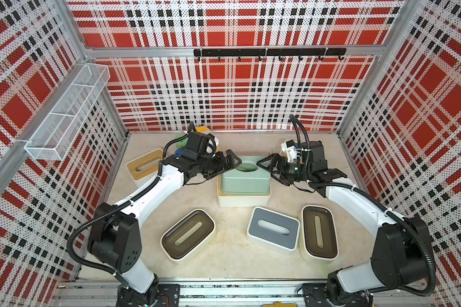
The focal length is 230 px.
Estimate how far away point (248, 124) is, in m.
1.28
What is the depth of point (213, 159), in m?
0.75
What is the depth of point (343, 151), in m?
1.15
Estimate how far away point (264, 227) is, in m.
0.88
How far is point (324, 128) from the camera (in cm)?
126.2
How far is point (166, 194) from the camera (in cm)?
55.9
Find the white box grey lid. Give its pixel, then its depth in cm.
(267, 229), 87.4 cm
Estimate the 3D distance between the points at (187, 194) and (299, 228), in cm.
47.2
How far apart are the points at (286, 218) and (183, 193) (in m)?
0.44
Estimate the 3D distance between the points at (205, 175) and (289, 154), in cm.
30.0
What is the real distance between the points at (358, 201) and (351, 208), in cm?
2.4
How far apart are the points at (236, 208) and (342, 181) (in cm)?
47.2
